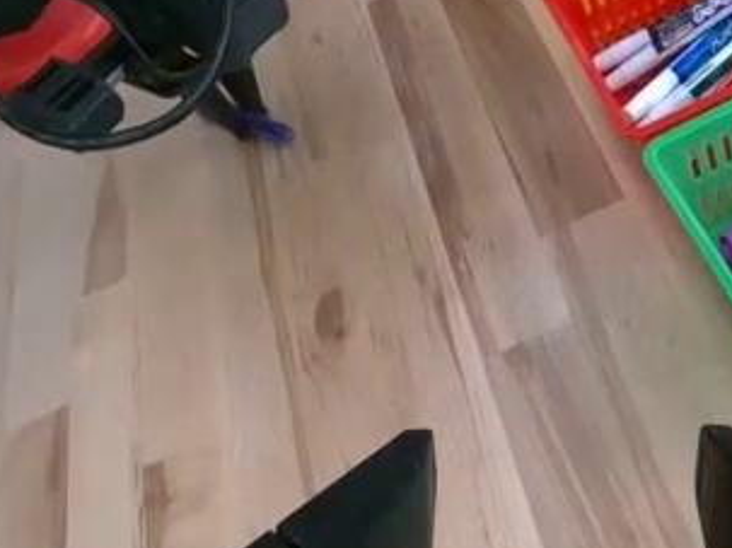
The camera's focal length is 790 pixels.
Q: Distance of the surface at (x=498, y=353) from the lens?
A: 33.9cm
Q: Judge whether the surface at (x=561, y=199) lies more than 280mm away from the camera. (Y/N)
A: Y
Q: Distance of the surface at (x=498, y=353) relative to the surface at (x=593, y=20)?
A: 17.2cm
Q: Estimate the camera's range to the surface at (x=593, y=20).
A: 37.7cm
